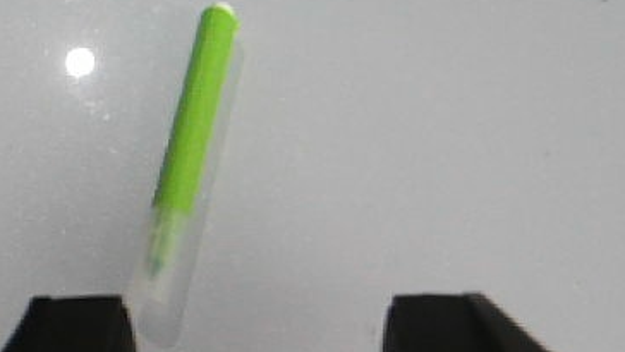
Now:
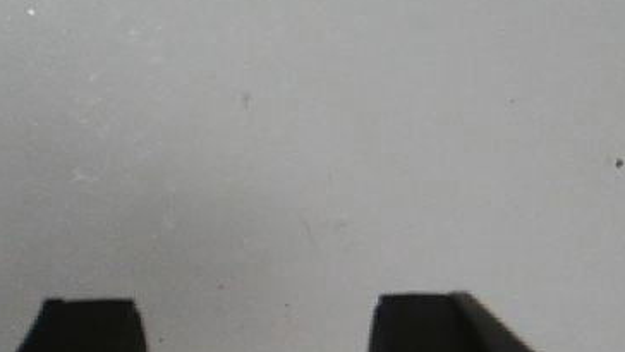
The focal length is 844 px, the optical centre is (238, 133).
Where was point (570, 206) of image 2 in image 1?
out of view
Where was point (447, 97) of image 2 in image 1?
[592, 331]
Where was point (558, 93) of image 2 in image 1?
out of view
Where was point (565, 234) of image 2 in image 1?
out of view
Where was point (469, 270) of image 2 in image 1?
out of view
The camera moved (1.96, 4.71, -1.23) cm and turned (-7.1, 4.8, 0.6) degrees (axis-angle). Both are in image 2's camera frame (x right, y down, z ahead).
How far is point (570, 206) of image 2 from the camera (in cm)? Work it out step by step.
In image 1: out of view, so can't triangulate
Estimated depth ≈ 33.5 cm
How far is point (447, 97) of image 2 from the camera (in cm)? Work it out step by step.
In image 1: (592, 331)
Lens distortion: small
Without the rotation = (592, 331) rotated by (7.1, -4.8, -0.6) degrees = (507, 216)
Disparity in y = 216 - 97 = 119 px
Pixels from centre = 216 - 133 = 83 px
Depth = (focal length * move down - pixels from centre * move ahead) / disparity = (844 * 4.71 - 83 * (-1.23)) / 119 = (3975.24 - (-102.09)) / 119 = 4077.33 / 119 = 34.3 cm
